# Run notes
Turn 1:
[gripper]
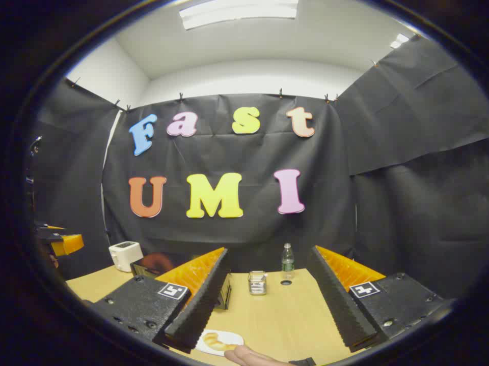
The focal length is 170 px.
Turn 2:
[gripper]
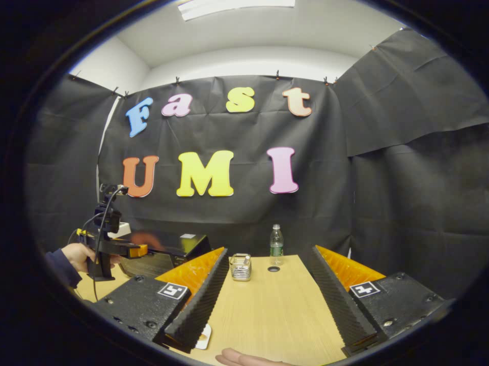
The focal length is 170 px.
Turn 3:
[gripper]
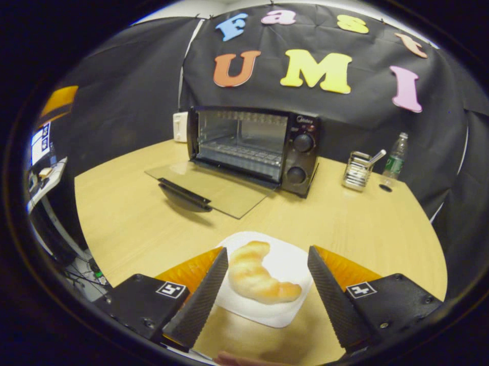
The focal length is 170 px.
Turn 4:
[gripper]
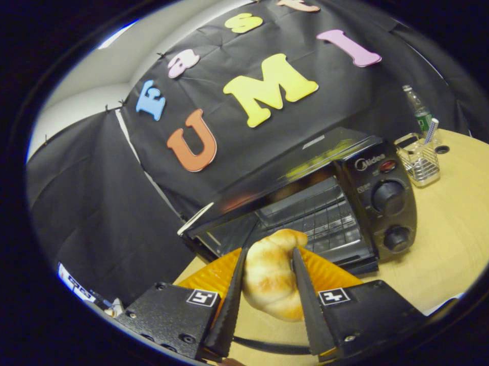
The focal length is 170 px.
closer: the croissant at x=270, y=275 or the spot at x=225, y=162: the croissant at x=270, y=275
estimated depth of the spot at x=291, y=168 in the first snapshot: 102 cm
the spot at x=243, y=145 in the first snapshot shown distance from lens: 109 cm
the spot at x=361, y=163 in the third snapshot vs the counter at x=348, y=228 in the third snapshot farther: the spot at x=361, y=163 in the third snapshot
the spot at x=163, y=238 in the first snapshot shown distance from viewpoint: 95 cm
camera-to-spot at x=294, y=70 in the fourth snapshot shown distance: 52 cm
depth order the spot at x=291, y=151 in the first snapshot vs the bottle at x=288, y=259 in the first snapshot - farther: the spot at x=291, y=151 in the first snapshot
